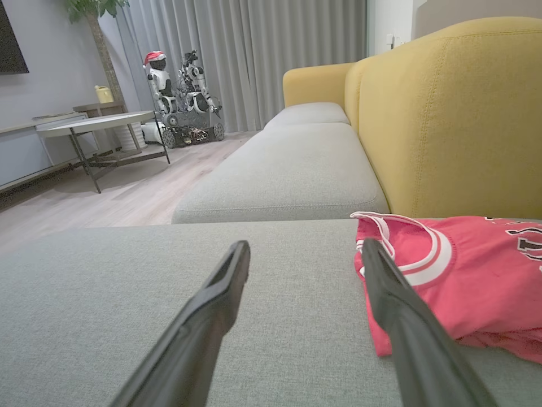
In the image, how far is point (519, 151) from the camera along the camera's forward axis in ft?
1.50

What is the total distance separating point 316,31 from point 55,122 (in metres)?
2.79

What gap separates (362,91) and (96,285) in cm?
131.8

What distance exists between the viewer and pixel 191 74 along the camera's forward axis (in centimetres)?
339.8

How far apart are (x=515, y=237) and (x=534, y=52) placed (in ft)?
1.26

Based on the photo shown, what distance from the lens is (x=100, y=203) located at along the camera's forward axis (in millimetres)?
1913

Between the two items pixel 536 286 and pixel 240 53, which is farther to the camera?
pixel 240 53

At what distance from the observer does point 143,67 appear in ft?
12.63

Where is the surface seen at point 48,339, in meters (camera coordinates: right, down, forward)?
(-0.243, 0.149, 0.311)

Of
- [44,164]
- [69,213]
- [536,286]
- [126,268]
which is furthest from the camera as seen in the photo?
[44,164]

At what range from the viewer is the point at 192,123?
11.259ft

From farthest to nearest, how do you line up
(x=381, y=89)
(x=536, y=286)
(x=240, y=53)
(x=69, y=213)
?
(x=240, y=53)
(x=69, y=213)
(x=381, y=89)
(x=536, y=286)

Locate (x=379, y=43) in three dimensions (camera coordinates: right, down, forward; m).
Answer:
(0.979, -1.445, 2.518)

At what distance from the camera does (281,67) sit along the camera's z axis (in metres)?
3.57

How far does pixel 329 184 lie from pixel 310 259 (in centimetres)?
37.0

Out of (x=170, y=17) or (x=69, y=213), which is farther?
(x=170, y=17)

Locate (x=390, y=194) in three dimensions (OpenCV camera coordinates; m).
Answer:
(0.299, -0.023, 0.673)

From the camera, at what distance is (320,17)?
3.29 metres

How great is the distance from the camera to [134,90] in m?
3.96

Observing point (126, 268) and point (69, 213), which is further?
point (69, 213)

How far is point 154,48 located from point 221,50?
0.85m

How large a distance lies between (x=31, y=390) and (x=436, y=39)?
74.7 cm

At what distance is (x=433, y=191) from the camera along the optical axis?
532 millimetres
